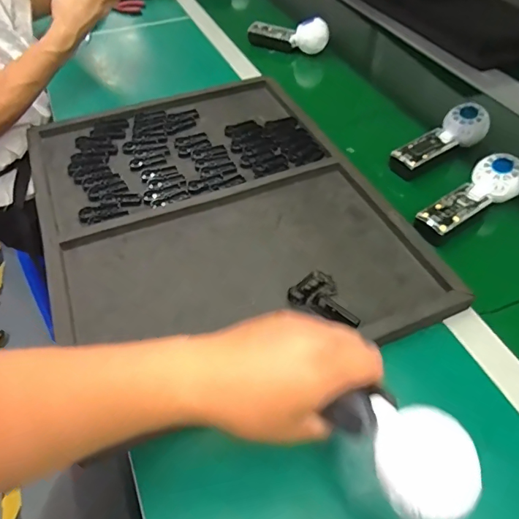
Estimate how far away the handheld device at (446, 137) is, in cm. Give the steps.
Edges: (394, 172), (487, 110)
Real size ≈ 16.9 cm
Size in pixels = √((487 − 394)² + (172 − 110)²) = 112 px
Focal length ≈ 440 px
Depth = focal length × real size / size in pixels = 440 × 16.9 / 112 = 66.4 cm
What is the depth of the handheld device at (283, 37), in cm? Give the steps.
Edges: (248, 40), (329, 35)
Real size ≈ 17.0 cm
Size in pixels = √((329 − 248)² + (40 − 35)²) = 81 px
Depth = focal length × real size / size in pixels = 440 × 17.0 / 81 = 92.3 cm
